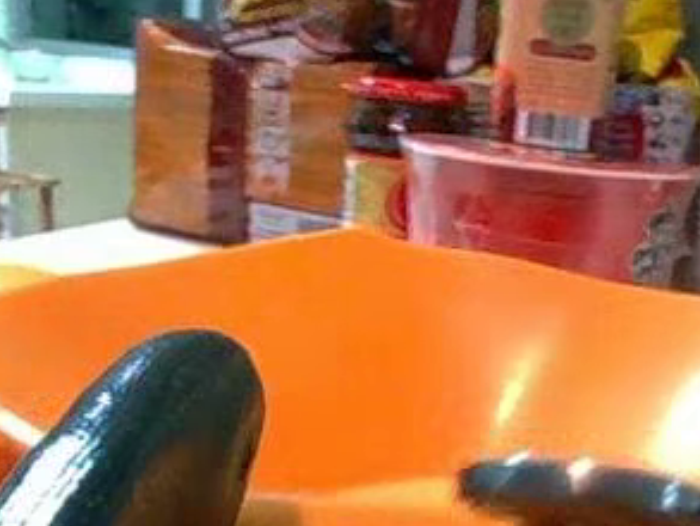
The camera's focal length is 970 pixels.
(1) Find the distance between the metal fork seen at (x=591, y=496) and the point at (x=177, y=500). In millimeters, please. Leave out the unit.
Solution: 37
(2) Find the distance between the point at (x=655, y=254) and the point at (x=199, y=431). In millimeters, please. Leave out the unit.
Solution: 321
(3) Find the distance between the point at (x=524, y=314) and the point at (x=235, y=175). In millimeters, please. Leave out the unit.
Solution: 321
